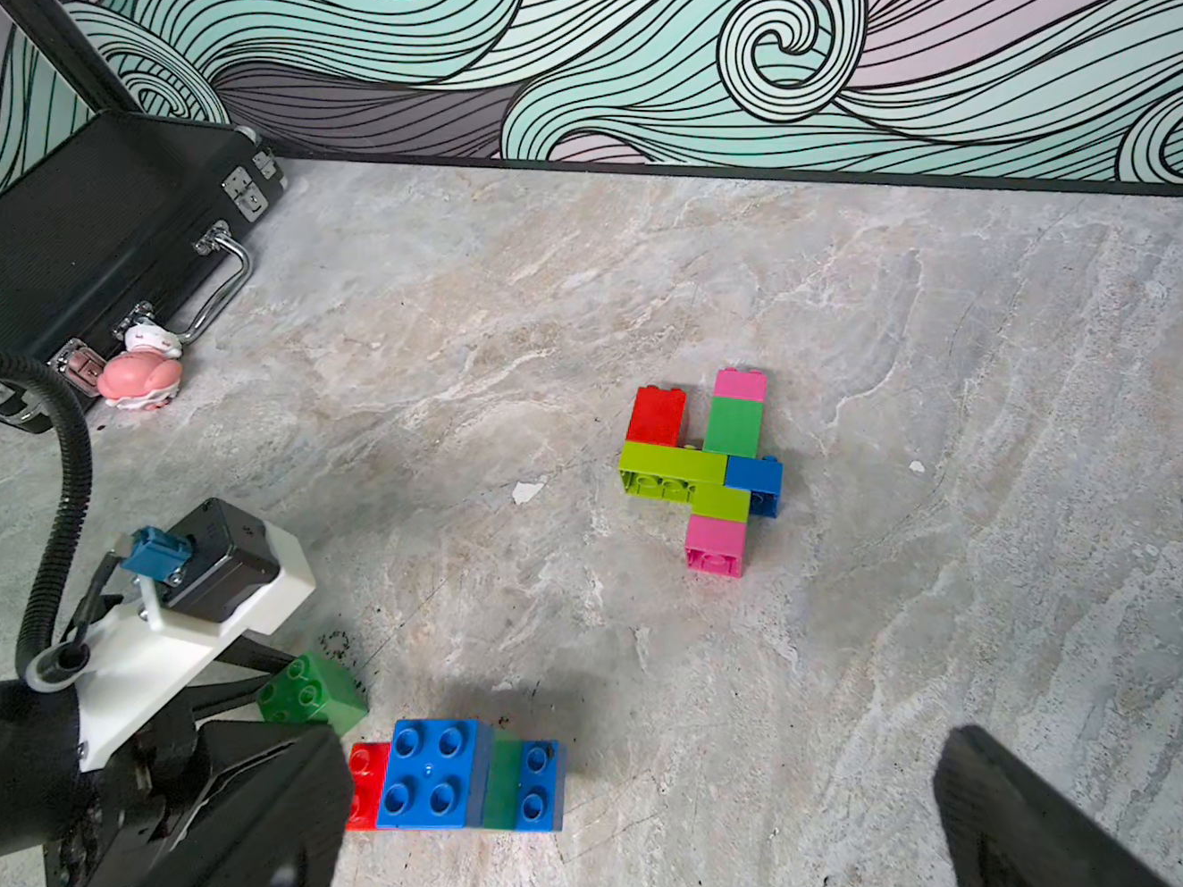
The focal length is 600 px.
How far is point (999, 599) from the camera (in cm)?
33.8
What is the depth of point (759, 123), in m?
0.549
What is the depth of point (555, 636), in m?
0.352
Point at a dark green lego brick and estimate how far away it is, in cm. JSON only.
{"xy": [312, 690], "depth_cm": 32.0}
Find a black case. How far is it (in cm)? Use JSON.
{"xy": [79, 247], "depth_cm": 49.5}
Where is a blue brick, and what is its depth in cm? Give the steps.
Position in the image: (437, 765)
Edges: (387, 768), (486, 784)
Size in pixels = √((486 − 387)² + (784 − 768)²) = 100 px
True size ≈ 3.5 cm
Depth = focal length × true size ÷ size in pixels = 600 × 3.5 ÷ 100 = 21.0 cm
